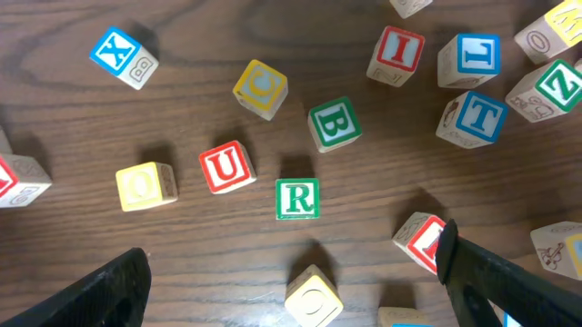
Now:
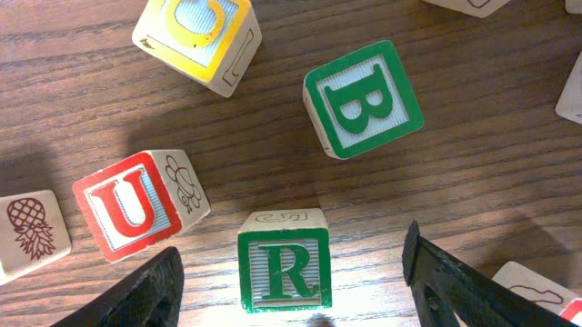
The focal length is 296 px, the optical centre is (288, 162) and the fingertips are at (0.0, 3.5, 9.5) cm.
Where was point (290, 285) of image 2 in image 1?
[299, 205]
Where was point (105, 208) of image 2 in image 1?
[214, 166]
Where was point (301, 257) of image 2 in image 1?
[305, 191]
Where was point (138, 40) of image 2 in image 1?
[235, 91]
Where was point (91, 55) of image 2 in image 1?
[199, 97]
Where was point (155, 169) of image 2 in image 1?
[239, 149]
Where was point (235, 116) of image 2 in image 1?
[272, 131]
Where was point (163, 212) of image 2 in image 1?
[241, 168]
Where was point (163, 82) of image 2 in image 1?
[235, 112]
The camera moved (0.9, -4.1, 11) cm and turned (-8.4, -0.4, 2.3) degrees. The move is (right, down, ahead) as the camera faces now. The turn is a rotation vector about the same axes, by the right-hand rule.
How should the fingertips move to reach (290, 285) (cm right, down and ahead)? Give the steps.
In image 1: (299, 205)
Lens distortion: small
Without the rotation = (299, 205) rotated by (8.4, 0.4, -2.3) degrees = (302, 161)
Shift in y = 161 - 285 = -124 px
Pixels from centre = 161 - 162 = -1 px
Depth = (focal length × move down - pixels from centre × move ahead) / shift = (296 × (-4.1) - (-1) × 11) / (-124) = (-1213.6 - (-11)) / (-124) = -1202.6 / (-124) = 9.7 cm
Right of the camera = (x - centre x) × depth / focal length = (290 - 288) × 9.7 / 296 = 0.1 cm
Down from the camera = (y - centre y) × depth / focal length = (285 - 162) × 9.7 / 296 = 4.0 cm
From the fingertips = (right, down, depth) - fingertips = (0.1, 4.0, 9.7) - (0.0, 3.5, 9.5) = (0.1, 0.5, 0.2) cm
Would the fingertips close on that exact spot? yes
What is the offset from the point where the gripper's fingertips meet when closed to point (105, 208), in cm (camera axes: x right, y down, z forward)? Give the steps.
In image 1: (214, 166)
Lens distortion: small
Without the rotation = (214, 166) rotated by (8.4, 0.4, -2.3) degrees = (215, 125)
Shift in x = 215 - 105 = 110 px
Pixels from centre = 215 - 288 = -73 px
Depth = (focal length × move right - pixels from centre × move ahead) / shift = (296 × 0.9 - (-73) × 11) / 110 = (266.4 - (-803)) / 110 = 1069.4 / 110 = 9.7 cm
Right of the camera = (x - centre x) × depth / focal length = (105 - 288) × 9.7 / 296 = -6.0 cm
Down from the camera = (y - centre y) × depth / focal length = (208 - 162) × 9.7 / 296 = 1.5 cm
From the fingertips = (right, down, depth) - fingertips = (-6.0, 1.5, 9.7) - (0.0, 3.5, 9.5) = (-6.0, -2.0, 0.2) cm
Would the fingertips close on that exact spot? no
